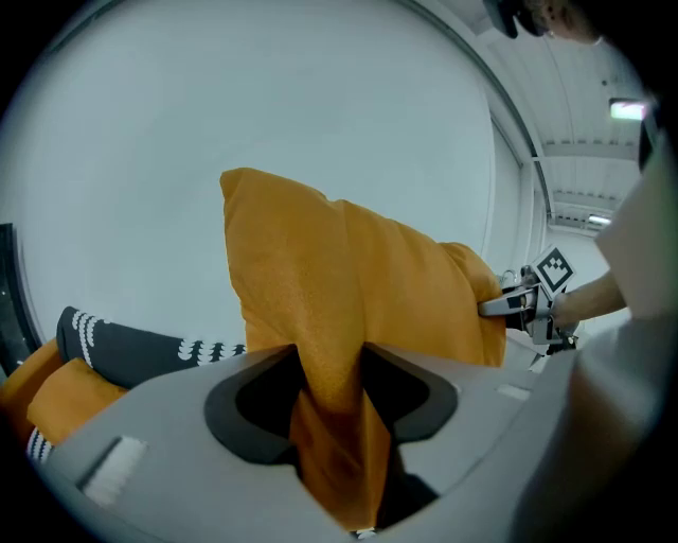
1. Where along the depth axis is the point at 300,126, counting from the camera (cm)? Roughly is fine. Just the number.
34
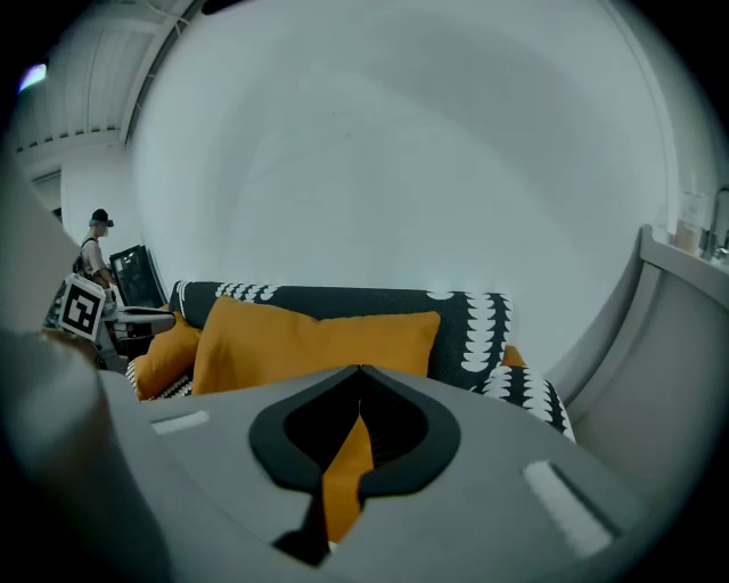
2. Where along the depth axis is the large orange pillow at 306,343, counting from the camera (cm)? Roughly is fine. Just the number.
27
